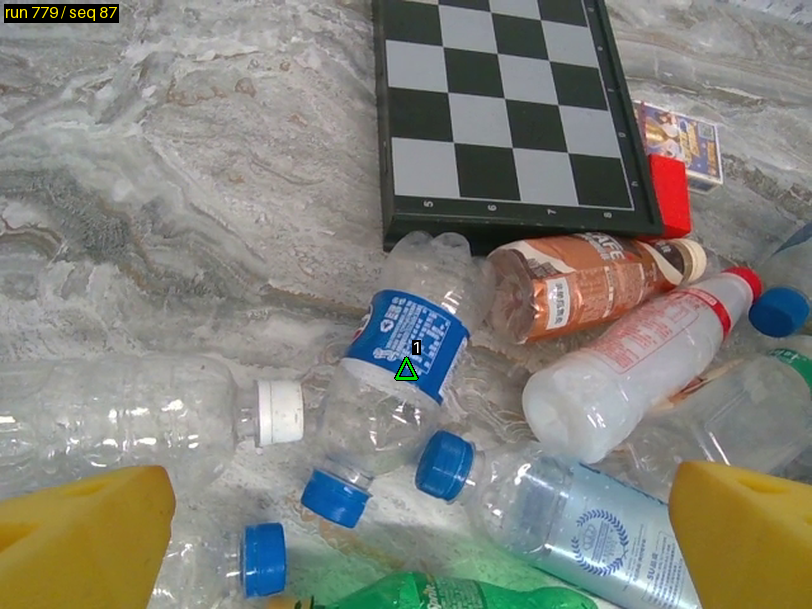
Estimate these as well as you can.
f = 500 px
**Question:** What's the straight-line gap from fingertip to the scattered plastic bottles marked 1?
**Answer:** The scattered plastic bottles marked 1 is 146 mm away.

